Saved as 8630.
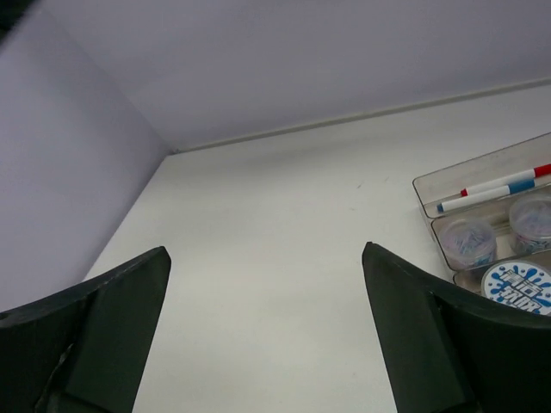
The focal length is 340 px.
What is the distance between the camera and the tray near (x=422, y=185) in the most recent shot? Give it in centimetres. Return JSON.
{"answer_cm": 48.0}
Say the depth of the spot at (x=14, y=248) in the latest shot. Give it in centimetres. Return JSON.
{"answer_cm": 72.6}
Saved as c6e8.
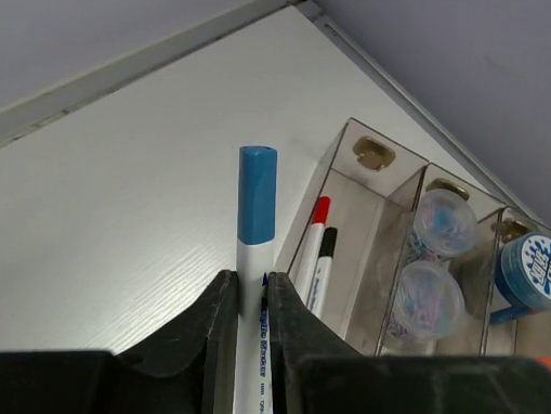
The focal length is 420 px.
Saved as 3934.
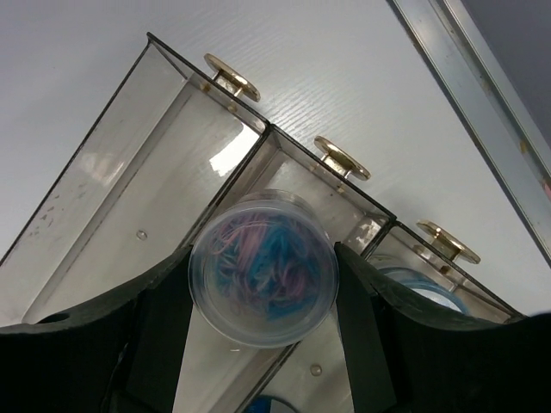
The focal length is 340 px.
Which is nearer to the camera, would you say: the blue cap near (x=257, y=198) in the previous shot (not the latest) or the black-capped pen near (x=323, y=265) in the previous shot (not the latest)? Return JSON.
{"answer": "blue cap"}
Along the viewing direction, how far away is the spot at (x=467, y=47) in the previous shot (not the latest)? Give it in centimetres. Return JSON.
{"answer_cm": 47.3}
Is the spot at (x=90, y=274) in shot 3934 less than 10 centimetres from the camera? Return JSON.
{"answer": false}
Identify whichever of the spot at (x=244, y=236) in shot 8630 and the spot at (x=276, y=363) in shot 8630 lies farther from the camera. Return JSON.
{"answer": "spot at (x=244, y=236) in shot 8630"}
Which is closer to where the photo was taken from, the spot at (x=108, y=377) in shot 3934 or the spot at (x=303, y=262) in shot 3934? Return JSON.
{"answer": "spot at (x=108, y=377) in shot 3934"}
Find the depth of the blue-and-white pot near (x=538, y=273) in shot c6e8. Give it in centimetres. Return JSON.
{"answer_cm": 33.6}
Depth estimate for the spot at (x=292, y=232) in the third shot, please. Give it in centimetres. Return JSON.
{"answer_cm": 13.9}
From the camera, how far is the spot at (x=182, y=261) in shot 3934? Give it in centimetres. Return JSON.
{"answer_cm": 12.4}
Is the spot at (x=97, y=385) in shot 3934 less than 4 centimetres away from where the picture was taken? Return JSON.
{"answer": false}
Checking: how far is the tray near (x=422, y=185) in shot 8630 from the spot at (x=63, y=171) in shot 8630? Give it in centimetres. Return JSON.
{"answer_cm": 80.2}
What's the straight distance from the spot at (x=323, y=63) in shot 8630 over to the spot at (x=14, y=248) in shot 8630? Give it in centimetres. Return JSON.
{"answer_cm": 76.6}
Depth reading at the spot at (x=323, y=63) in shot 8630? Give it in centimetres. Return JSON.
{"answer_cm": 69.5}
